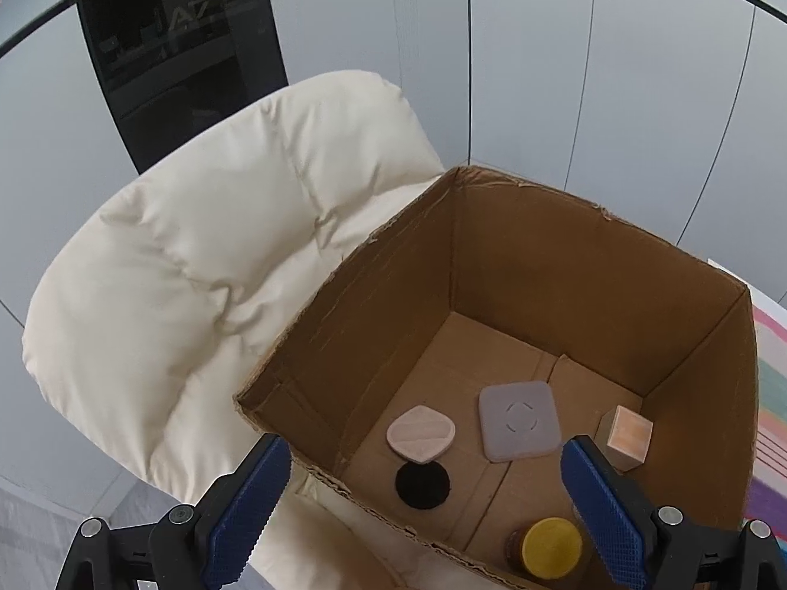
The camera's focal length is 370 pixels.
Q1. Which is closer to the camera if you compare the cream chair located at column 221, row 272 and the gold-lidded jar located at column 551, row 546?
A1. The gold-lidded jar.

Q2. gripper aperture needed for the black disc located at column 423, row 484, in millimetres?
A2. Approximately 56 mm.

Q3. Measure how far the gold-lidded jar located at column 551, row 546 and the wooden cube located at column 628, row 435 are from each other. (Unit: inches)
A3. Approximately 5.8 in.

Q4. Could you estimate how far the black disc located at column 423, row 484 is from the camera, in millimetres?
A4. Approximately 347 mm.

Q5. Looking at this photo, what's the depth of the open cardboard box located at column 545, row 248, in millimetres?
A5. Approximately 325 mm.

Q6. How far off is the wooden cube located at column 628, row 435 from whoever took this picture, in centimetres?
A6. Approximately 32.9 cm.

